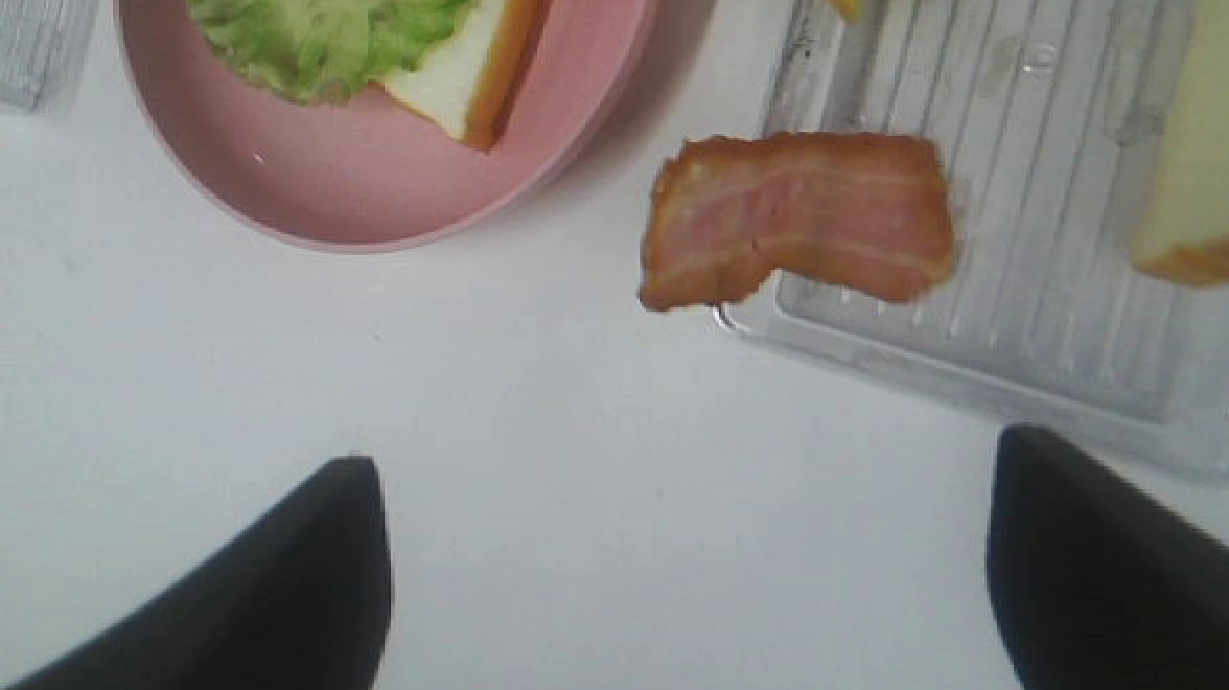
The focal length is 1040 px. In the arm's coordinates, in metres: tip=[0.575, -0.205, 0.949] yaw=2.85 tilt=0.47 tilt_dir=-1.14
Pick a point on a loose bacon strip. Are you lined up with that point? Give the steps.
Loose bacon strip: pixel (795, 216)
Where the gripper would land: (871, 339)
Gap right in the image ~ -0.022 m
Gap up in the image ~ 0.037 m
Image right, in the arm's axes = (cos(yaw), sin(yaw)) = (cos(2.85), sin(2.85)) = (-0.958, 0.287)
Image up, in the arm's axes = (-sin(yaw), cos(yaw)) = (-0.287, -0.958)
Move = gap right * image right + gap up * image up = -0.022 * (-0.958, 0.287) + 0.037 * (-0.287, -0.958) = (0.010, -0.042) m
Target = tip + move = (0.575, -0.205) + (0.010, -0.042) = (0.585, -0.247) m
Length of the move = sqrt(0.010**2 + (-0.042)**2) = 0.043 m
Lined up (within 0.02 m)? 0.043 >= 0.02, so no
